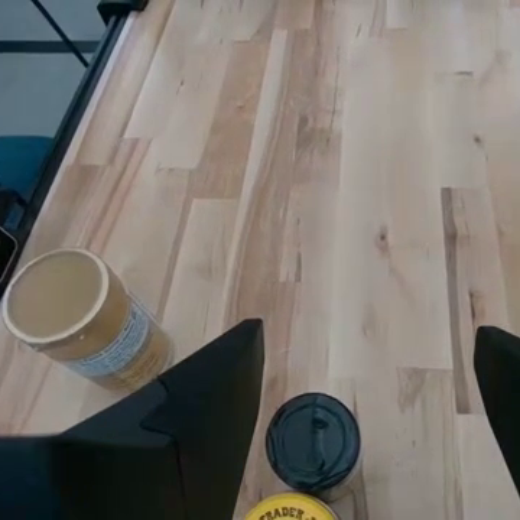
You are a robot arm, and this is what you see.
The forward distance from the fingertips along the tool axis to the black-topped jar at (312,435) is 8.0cm.
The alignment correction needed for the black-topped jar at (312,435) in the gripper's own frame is 1.8cm left and 9.6cm down.
